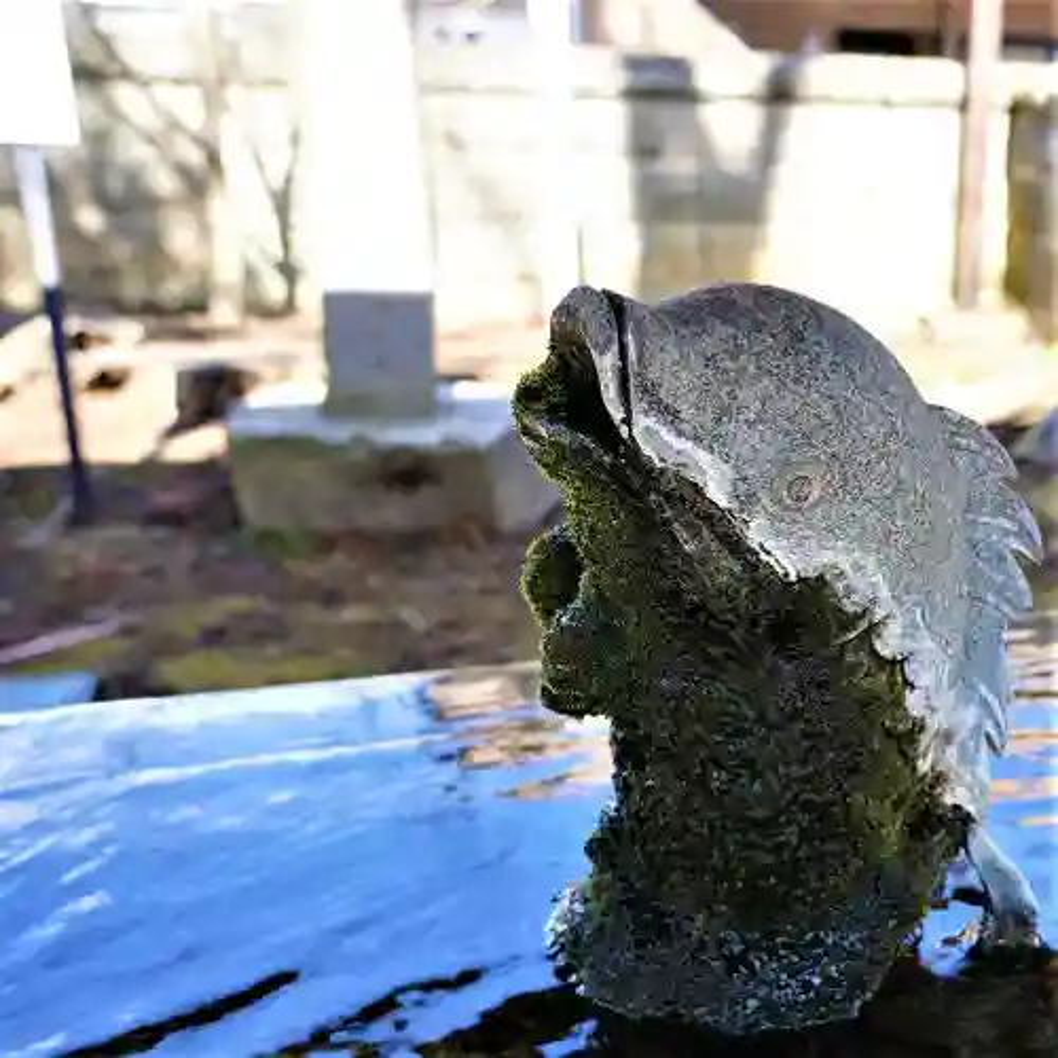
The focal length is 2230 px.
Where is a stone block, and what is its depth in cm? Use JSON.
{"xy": [384, 464], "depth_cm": 337.0}
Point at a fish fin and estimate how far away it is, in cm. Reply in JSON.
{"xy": [989, 585], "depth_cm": 103.7}
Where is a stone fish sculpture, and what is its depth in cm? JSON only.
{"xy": [769, 652], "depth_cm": 95.9}
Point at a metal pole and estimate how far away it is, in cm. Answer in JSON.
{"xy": [53, 312], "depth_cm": 364.2}
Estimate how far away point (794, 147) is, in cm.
510.3
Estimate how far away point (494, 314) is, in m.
5.078
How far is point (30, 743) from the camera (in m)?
1.477
